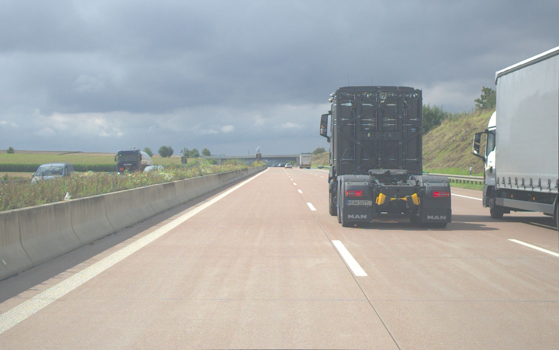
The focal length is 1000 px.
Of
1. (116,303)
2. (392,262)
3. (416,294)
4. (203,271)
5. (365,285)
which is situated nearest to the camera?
(116,303)

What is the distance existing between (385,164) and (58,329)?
17.4 m

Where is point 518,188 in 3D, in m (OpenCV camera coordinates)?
(5.97, 0.43, 24.74)

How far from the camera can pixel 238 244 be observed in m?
18.4

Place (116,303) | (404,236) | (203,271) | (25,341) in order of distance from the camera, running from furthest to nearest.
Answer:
(404,236), (203,271), (116,303), (25,341)

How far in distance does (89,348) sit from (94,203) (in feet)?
36.0

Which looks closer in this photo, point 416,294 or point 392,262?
point 416,294

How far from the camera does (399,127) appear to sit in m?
25.8

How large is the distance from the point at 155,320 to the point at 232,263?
5387 mm

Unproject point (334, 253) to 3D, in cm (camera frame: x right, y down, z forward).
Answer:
(95, 135, 1660)

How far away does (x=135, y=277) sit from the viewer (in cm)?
1313

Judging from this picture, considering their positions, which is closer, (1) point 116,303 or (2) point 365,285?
(1) point 116,303

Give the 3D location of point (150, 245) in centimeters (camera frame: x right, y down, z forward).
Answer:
(-230, 133, 1810)

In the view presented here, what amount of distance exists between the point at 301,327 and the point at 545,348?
2207 mm

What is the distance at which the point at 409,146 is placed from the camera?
2569 centimetres

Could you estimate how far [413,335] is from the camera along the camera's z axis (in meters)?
8.87

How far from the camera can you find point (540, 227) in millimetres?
23849

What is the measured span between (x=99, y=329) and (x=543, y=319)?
14.2 ft

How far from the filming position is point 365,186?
857 inches

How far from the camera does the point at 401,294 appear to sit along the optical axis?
11.8 meters

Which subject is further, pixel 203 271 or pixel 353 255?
pixel 353 255

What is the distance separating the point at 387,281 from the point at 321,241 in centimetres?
618

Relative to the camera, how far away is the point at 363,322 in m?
9.58
